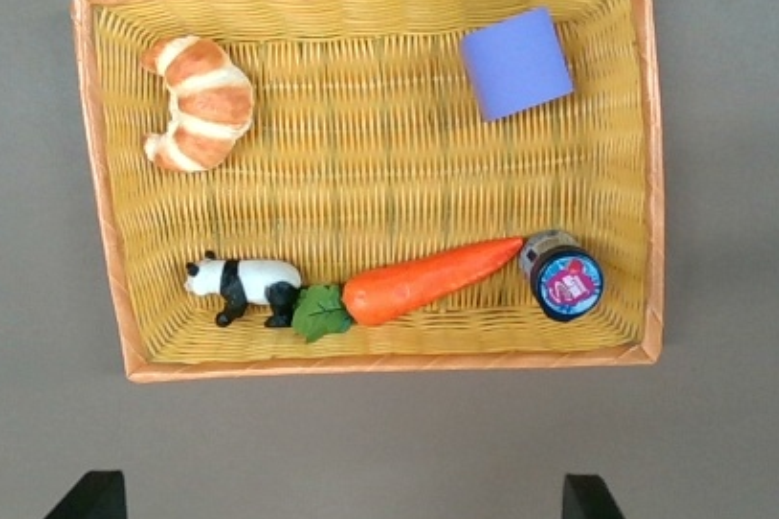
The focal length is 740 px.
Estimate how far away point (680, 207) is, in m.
0.581
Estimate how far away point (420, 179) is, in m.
0.577
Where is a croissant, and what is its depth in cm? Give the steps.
Position in the image: (207, 87)
Edge pixels: (197, 37), (200, 171)
Size in the image = sqrt((200 - 197)^2 + (171 - 37)^2) = 134 px
Real size: about 9.6 cm
Distance from the camera = focal length * real size / size in the image = 740 * 9.6 / 134 = 53.0 cm
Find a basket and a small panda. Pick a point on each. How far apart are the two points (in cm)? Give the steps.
Basket: pixel (370, 163), depth: about 57.7 cm
Small panda: pixel (263, 282), depth: about 56.4 cm
Offset across the image: about 12.2 cm
Depth offset = 57.7 - 56.4 = 1.3 cm
Distance = sqrt(offset across the image^2 + depth offset^2) = sqrt(12.2^2 + 1.3^2) = 12.3 cm
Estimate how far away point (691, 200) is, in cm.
58.0
